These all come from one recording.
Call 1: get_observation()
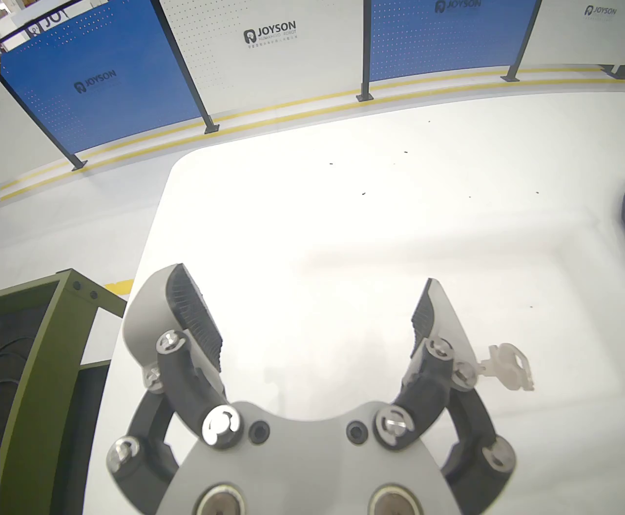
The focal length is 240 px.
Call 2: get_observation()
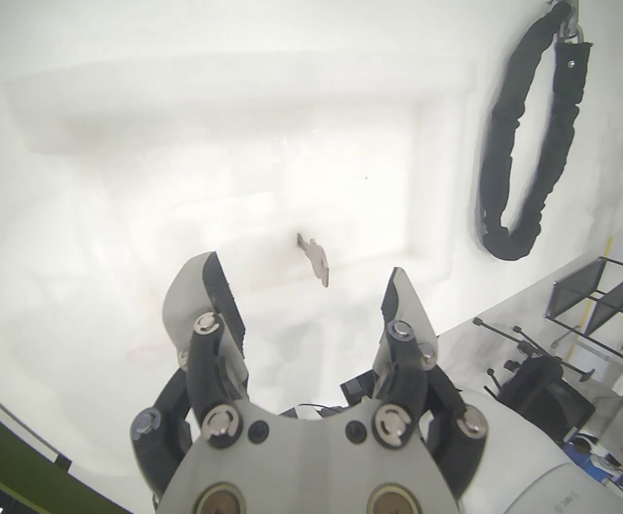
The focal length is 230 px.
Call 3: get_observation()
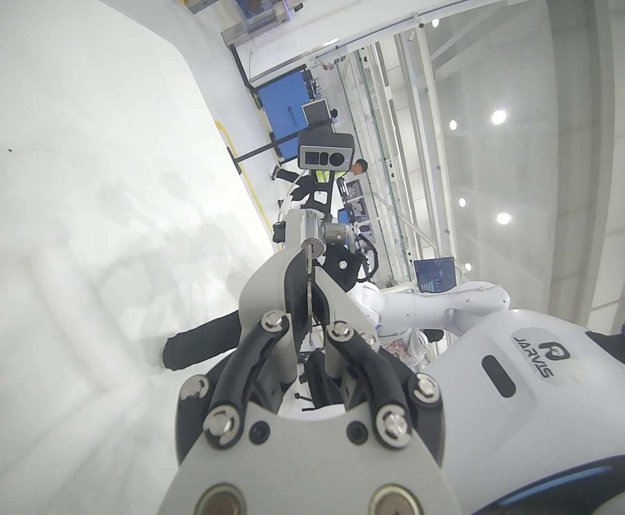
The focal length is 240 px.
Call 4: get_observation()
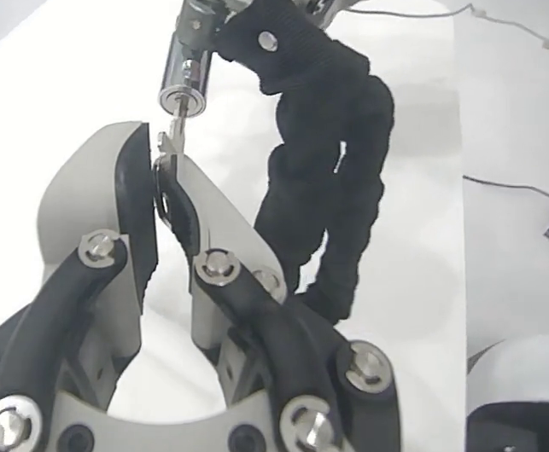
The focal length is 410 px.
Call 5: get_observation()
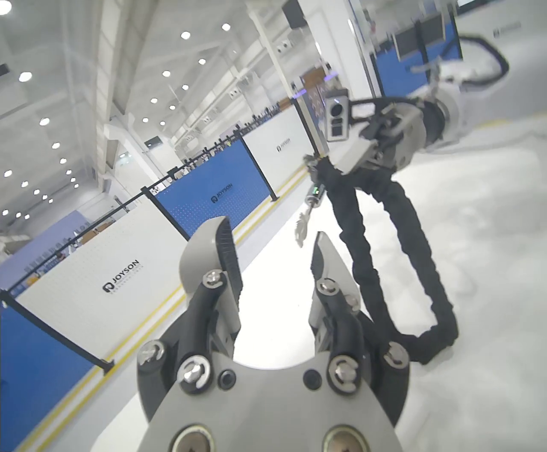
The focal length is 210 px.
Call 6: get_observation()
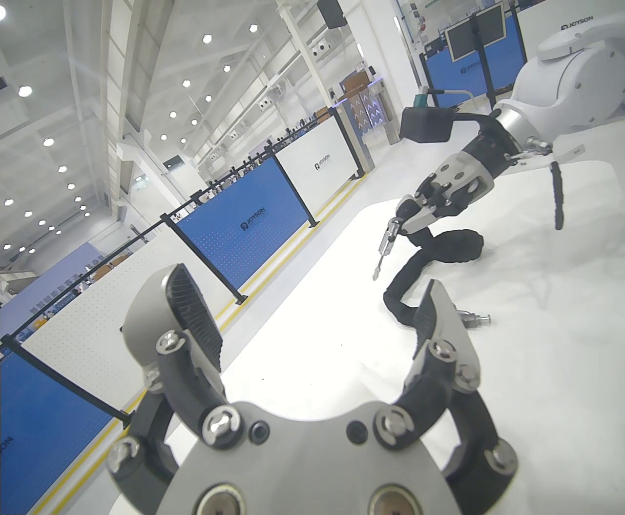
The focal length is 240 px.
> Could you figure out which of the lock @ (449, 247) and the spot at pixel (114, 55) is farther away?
The spot at pixel (114, 55).
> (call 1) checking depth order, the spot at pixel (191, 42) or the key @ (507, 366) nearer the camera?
The key @ (507, 366).
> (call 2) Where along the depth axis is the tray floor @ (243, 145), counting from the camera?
About 0.15 meters.
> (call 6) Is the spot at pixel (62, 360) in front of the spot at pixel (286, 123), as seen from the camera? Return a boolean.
True
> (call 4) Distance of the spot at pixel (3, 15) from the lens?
About 1.70 meters.
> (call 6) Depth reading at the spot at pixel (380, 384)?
About 0.30 meters.
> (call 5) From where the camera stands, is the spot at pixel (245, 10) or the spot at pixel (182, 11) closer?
The spot at pixel (182, 11).
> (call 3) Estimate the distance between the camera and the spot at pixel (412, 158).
About 4.41 meters.
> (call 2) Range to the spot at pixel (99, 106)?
About 0.13 meters.
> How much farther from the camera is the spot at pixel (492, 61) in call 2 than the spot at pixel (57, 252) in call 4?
0.10 meters.
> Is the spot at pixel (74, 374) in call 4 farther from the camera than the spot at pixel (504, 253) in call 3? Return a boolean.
False
